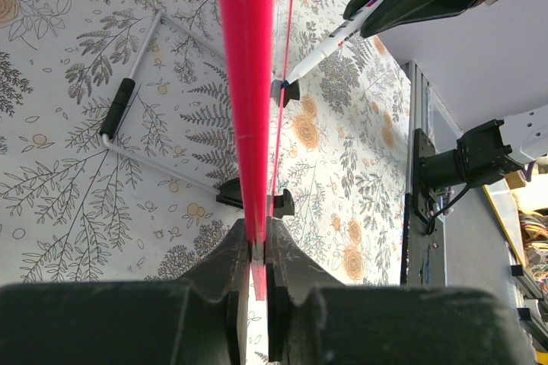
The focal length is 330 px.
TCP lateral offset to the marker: Right by 0.054 metres.
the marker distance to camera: 0.204 metres.
